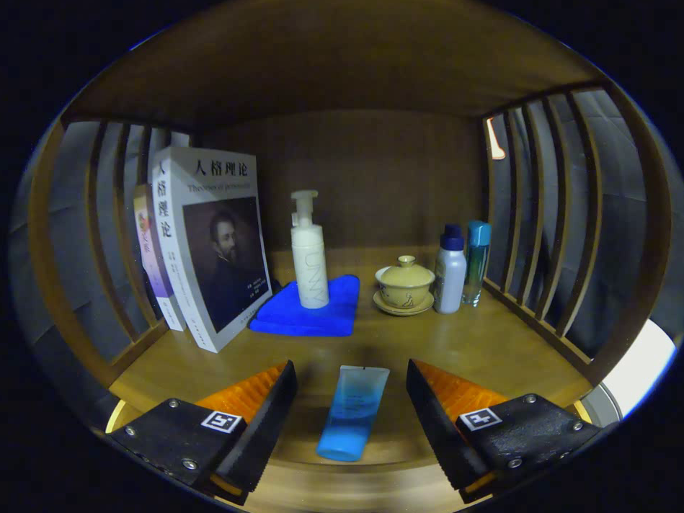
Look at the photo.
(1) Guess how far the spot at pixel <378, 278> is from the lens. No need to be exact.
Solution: 314 mm
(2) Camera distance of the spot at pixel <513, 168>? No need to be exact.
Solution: 254 mm
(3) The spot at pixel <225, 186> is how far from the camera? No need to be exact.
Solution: 255 mm
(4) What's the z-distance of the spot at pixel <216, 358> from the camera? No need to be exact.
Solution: 225 mm
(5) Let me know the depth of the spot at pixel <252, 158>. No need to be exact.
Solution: 308 mm
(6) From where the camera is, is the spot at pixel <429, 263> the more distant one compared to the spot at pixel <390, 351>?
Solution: yes
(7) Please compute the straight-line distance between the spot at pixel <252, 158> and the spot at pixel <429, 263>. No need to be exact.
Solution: 362 mm
